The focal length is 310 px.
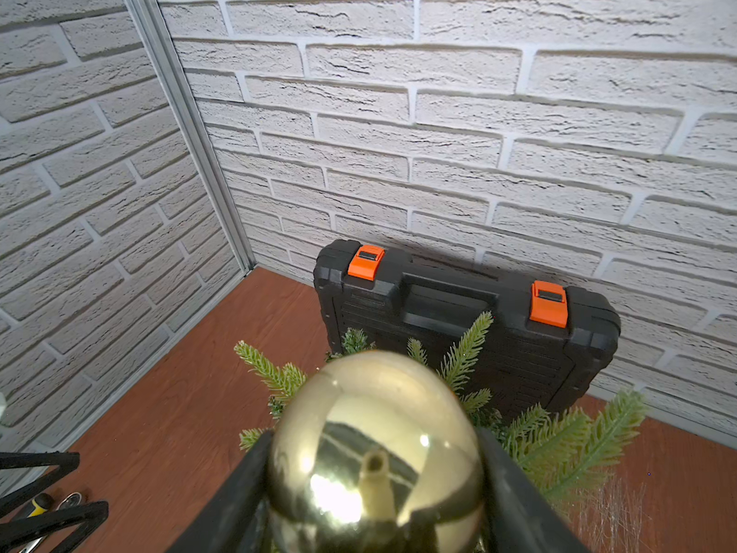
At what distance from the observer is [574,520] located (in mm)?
434

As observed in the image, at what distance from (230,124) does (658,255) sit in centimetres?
78.2

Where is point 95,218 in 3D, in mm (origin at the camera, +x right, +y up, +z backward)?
(-490, 97, -570)

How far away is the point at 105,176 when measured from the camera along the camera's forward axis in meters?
0.57

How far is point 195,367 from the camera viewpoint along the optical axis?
0.65 metres

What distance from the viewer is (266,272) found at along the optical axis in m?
0.83

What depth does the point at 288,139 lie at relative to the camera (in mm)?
610

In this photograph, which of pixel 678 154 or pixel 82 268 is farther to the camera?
pixel 82 268

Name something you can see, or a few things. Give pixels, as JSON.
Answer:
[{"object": "pale bauble", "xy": [371, 430]}]

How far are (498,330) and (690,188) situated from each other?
277 millimetres

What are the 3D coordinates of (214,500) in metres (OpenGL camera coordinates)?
(-0.034, -0.046, -0.070)

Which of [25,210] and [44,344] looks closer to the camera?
[25,210]

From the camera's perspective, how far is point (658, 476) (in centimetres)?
46.1

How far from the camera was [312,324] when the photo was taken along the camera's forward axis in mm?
690

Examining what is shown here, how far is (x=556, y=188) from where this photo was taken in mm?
428

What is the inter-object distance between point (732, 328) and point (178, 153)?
100.8cm

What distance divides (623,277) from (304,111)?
1.896 feet

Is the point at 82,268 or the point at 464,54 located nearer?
the point at 464,54
